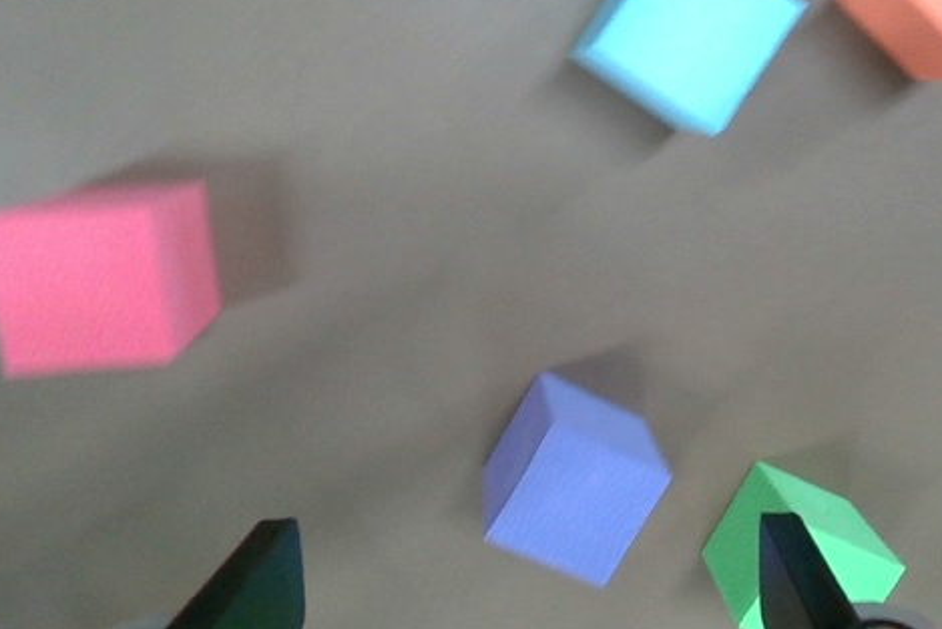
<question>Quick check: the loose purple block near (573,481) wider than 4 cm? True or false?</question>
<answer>true</answer>
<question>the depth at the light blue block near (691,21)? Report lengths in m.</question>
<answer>0.294 m</answer>
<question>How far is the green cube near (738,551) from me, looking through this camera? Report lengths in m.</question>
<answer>0.388 m</answer>
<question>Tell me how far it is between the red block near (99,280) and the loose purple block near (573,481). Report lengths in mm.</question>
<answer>201 mm</answer>
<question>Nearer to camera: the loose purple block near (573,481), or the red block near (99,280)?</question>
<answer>the red block</answer>
